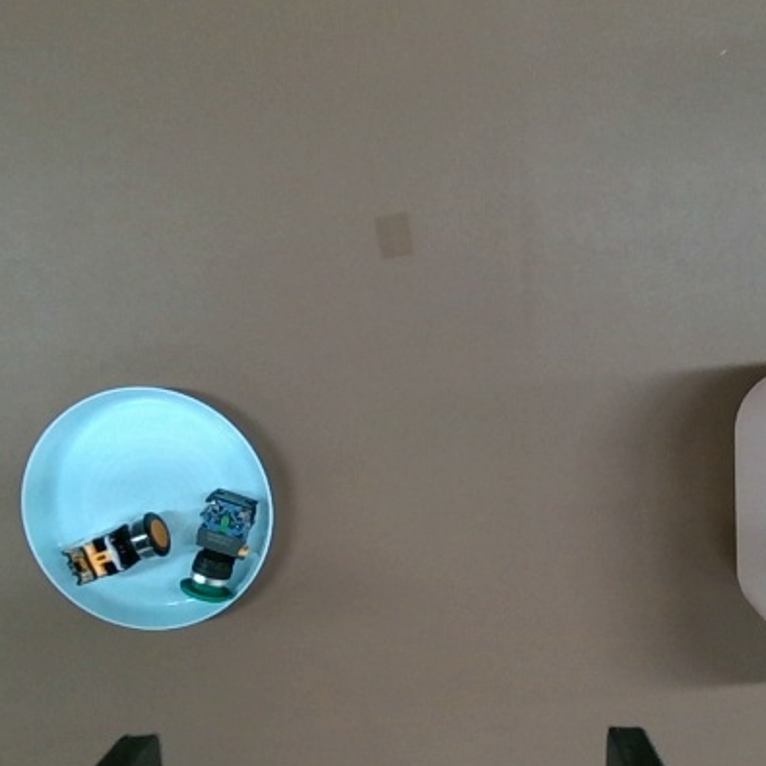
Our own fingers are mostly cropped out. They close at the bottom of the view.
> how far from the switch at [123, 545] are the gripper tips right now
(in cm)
44.3 centimetres
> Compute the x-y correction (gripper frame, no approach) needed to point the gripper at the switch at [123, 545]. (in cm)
left: 22.1 centimetres, down: 3.4 centimetres
